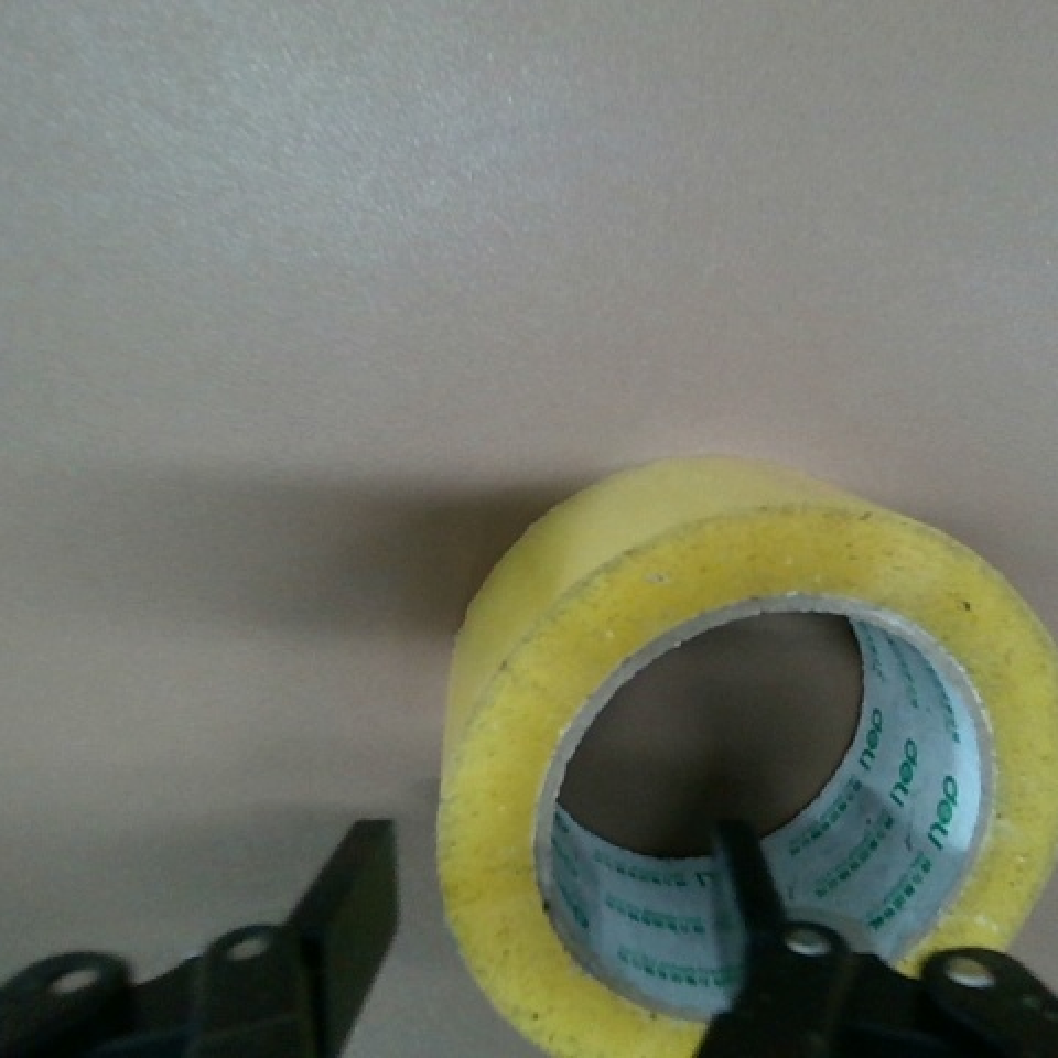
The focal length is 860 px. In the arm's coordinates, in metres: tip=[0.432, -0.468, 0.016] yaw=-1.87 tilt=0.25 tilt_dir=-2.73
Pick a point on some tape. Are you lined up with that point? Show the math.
Tape: pixel (924, 849)
Going straight down, the gripper lands at: (552, 861)
Offset right in the picture ~ 0.066 m
Offset up in the picture ~ 0.007 m
Picture right, in the arm's axes = (cos(yaw), sin(yaw)) = (cos(-1.87), sin(-1.87)) = (-0.295, -0.956)
Picture up, in the arm's axes = (-sin(yaw), cos(yaw)) = (0.956, -0.295)
Move = offset right * picture right + offset up * picture up = 0.066 * (-0.295, -0.956) + 0.007 * (0.956, -0.295) = (-0.013, -0.065) m
Goal = tip + move = (0.432, -0.468) + (-0.013, -0.065) = (0.419, -0.533) m
Distance to move = sqrt((-0.013)**2 + (-0.065)**2) = 0.066 m
Lined up (within 0.02 m)? 0.066 >= 0.02, so no
